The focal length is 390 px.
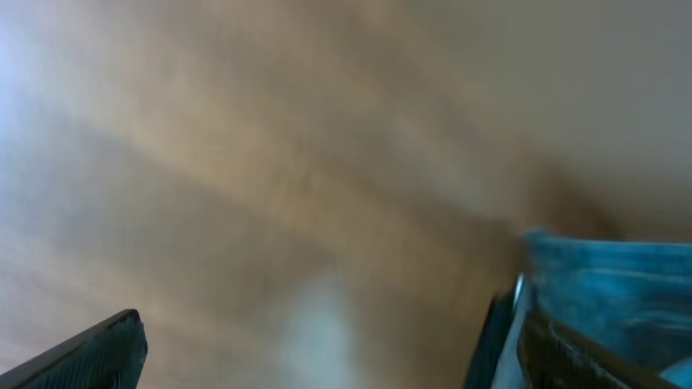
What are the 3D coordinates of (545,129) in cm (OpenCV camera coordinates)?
(37.2, -12.3, 72.8)

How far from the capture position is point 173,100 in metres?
0.399

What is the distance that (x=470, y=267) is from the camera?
66.4 cm

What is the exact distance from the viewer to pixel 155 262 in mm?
382

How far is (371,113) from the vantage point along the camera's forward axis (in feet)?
1.819

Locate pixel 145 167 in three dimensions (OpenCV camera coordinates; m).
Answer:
(-0.202, -0.028, 0.381)

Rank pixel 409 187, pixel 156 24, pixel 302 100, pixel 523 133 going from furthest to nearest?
pixel 523 133, pixel 409 187, pixel 302 100, pixel 156 24

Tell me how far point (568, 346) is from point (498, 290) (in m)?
0.687

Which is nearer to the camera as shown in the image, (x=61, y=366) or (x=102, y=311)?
(x=61, y=366)

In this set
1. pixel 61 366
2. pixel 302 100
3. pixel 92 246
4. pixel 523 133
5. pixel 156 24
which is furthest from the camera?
pixel 523 133

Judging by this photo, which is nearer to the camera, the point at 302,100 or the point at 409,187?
the point at 302,100

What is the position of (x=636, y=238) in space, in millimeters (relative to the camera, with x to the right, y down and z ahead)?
(735, 111, 987)

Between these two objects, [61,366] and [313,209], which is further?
[313,209]

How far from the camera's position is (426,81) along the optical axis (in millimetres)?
621

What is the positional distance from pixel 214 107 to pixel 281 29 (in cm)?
13.8

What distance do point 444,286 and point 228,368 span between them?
0.353 metres

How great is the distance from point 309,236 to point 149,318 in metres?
0.199

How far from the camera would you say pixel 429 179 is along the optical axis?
616 millimetres

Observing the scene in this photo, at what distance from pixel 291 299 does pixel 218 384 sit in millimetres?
121

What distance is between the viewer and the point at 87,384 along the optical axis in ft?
0.239

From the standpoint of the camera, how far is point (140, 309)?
37.3cm

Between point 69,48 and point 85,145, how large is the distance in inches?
3.61

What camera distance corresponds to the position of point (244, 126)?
44.3cm
